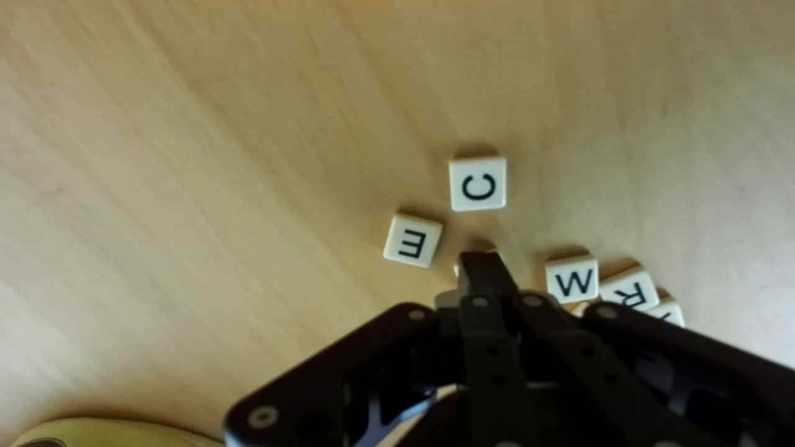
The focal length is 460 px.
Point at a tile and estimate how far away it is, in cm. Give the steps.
Position in the image: (479, 174)
Edges: (450, 185), (505, 182)
Span in the image = sqrt((505 - 450)^2 + (185 - 182)^2) = 55 px
Actual span ≈ 1.9 cm
Depth = focal length * actual span / span in the image = 460 * 1.9 / 55 = 15.9 cm
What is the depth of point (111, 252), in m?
0.178
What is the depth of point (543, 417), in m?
0.086
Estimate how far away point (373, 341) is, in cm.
10.8
